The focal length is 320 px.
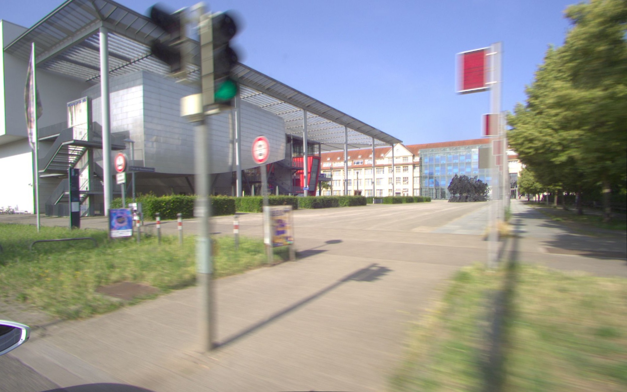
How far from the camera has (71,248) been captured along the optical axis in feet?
30.9

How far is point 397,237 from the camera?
36.1 ft

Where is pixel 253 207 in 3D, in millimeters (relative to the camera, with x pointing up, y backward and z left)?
(-498, -29977, 5669)

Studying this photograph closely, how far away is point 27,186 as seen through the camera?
37.5 meters

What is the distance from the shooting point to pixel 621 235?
35.6 feet

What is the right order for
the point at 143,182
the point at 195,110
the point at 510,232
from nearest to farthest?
the point at 195,110 → the point at 510,232 → the point at 143,182

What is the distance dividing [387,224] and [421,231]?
3.42 metres

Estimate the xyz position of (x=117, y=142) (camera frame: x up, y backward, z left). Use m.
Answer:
(5.64, -31.63, 19.38)

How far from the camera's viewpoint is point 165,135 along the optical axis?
3362 cm

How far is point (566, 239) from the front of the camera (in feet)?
31.6

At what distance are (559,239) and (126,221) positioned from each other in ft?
44.3

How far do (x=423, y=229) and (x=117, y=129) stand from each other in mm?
33870

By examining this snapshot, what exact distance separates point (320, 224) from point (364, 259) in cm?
874

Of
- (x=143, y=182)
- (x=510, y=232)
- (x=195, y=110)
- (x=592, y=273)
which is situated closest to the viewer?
(x=195, y=110)

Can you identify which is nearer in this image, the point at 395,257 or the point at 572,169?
the point at 395,257

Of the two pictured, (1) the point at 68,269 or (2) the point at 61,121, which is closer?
(1) the point at 68,269

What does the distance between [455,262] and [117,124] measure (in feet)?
122

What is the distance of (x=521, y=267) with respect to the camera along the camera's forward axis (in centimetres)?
585

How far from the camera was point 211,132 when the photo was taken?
3197 millimetres

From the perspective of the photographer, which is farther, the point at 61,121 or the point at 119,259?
the point at 61,121

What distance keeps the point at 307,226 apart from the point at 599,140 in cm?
1088

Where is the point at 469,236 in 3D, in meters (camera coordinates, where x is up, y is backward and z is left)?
(-1.12, -10.69, -5.19)

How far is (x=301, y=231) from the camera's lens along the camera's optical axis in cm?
1315
